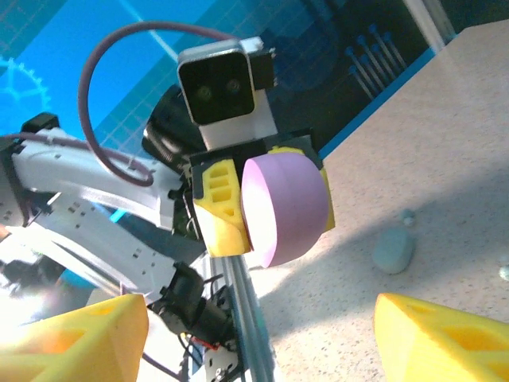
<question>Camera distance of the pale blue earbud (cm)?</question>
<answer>38.0 cm</answer>
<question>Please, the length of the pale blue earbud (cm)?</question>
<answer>6.3 cm</answer>
